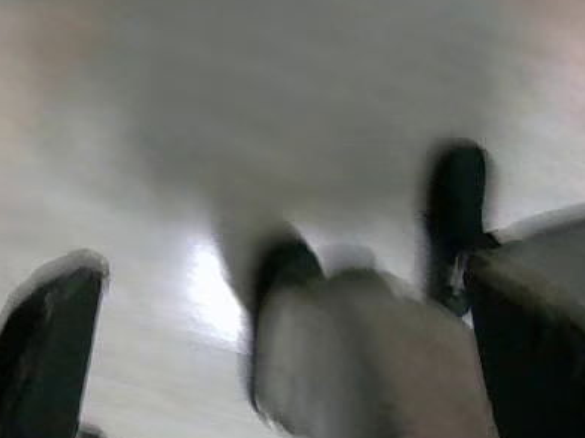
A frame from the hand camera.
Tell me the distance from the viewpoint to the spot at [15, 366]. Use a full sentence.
From the lens, the spot at [15, 366] is about 7.4 centimeters away.
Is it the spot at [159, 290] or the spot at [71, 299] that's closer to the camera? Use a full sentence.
Measured from the camera, the closer of the spot at [159, 290] and the spot at [71, 299] is the spot at [71, 299].
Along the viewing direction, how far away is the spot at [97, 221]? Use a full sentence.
The spot at [97, 221] appears at a camera distance of 58.2 centimeters.
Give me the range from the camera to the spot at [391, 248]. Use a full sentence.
Relative to the camera, the spot at [391, 248] sits at a depth of 64.4 centimeters.
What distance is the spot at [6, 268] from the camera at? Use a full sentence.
Along the camera's viewing axis, the spot at [6, 268] is 57.2 centimeters out.
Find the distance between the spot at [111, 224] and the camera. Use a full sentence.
Along the camera's viewing axis, the spot at [111, 224] is 58.5 centimeters out.
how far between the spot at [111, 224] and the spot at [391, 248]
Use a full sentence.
The spot at [391, 248] lies at a distance from the spot at [111, 224] of about 28.4 centimeters.
